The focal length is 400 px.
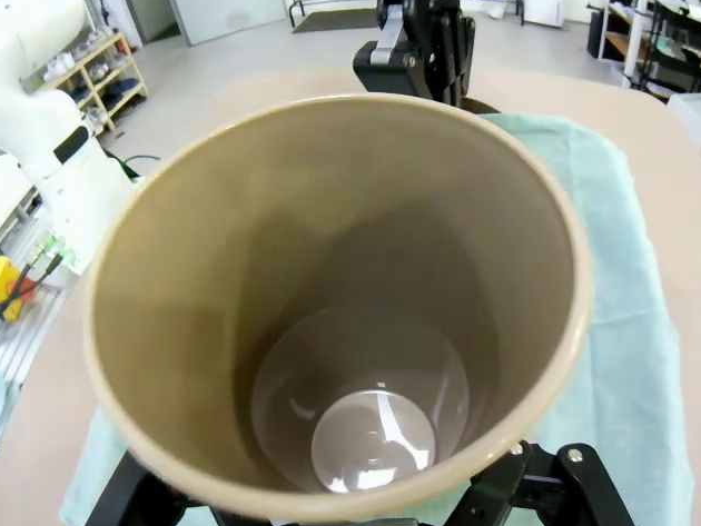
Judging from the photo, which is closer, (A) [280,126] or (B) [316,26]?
(A) [280,126]

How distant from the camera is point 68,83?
84.39 inches

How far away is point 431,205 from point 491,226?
20 millimetres

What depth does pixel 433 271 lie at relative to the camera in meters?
0.130

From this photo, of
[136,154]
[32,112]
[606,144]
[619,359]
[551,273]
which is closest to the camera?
[551,273]

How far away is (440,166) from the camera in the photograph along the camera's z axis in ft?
0.348

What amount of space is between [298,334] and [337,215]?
49mm

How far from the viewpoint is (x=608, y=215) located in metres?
0.230

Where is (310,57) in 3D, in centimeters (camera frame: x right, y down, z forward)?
(-28.8, -148.7, 265.5)

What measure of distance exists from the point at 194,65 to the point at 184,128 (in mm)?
1191

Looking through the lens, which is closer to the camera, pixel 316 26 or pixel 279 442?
pixel 279 442

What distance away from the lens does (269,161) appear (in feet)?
0.368

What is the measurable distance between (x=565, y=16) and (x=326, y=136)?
387.4cm

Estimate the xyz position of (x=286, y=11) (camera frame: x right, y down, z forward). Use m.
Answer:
(-0.616, -2.407, 3.319)

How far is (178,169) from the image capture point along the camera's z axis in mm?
98

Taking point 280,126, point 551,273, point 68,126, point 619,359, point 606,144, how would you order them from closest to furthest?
point 551,273 → point 280,126 → point 619,359 → point 606,144 → point 68,126

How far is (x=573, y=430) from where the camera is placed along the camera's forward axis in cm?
16.3

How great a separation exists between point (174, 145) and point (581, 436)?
2458 millimetres

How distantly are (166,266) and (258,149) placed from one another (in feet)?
0.135

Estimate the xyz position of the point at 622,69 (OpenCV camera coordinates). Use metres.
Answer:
(1.911, -1.381, 2.159)

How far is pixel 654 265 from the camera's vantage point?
0.656ft

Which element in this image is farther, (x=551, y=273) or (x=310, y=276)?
(x=310, y=276)

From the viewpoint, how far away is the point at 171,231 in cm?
9.9
